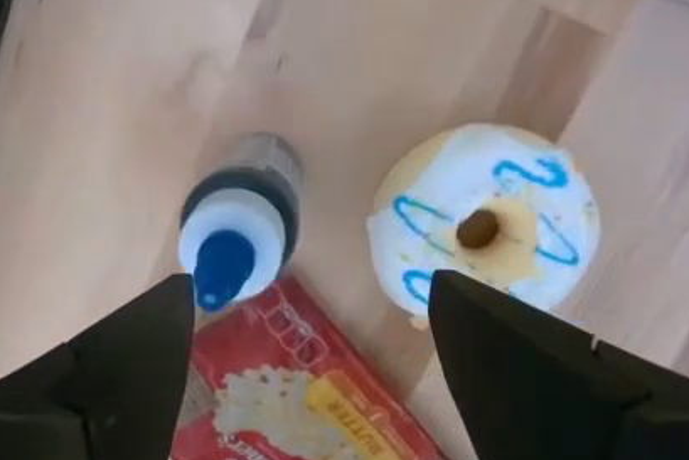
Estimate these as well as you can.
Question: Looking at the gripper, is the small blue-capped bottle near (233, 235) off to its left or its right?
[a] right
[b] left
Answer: b

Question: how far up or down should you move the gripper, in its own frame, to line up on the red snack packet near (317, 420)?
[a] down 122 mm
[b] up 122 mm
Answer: a

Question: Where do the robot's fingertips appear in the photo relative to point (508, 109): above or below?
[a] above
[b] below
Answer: b

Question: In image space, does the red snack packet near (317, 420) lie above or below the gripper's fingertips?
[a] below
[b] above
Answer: a

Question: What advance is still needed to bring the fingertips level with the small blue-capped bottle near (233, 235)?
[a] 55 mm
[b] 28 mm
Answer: b

